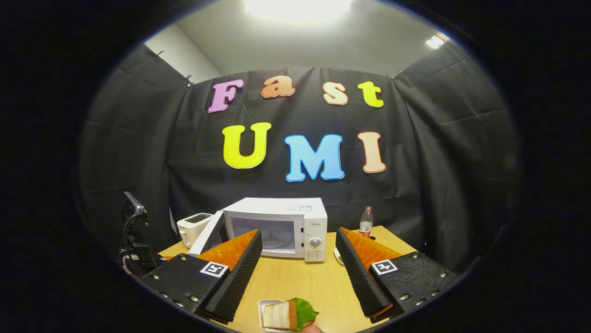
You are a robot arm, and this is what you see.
Euclidean distance the spot at pixel [260, 141] to the spot at pixel [182, 191] (centimeters) ... 68.6
Euclidean distance the spot at pixel [368, 106] to the spot at pixel [309, 273] (centimeters) ... 112.6
Euclidean distance the spot at pixel [390, 130] to the spot at pixel [392, 226] (centimeters) ... 74.3
the spot at pixel [392, 226] camera range (centimeters) ... 77.4
estimated depth of the spot at pixel [182, 191] (centimeters) ... 79.0
depth to the spot at pixel [390, 130] (centimeters) ... 84.4
depth to the spot at pixel [272, 159] (centimeters) ... 82.1
